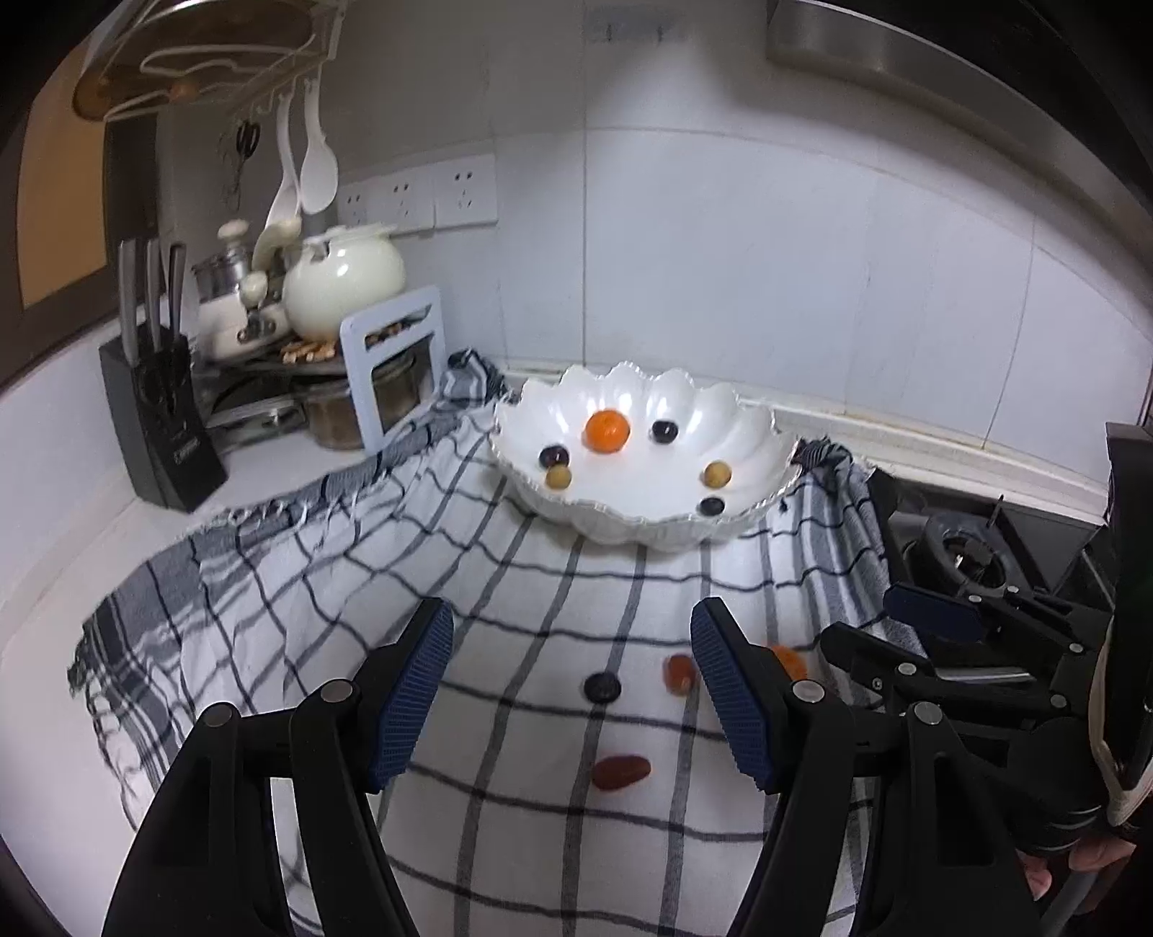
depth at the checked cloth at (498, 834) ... 17.5 cm
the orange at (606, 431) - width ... 4.5 cm
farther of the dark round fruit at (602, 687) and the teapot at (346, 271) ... the teapot
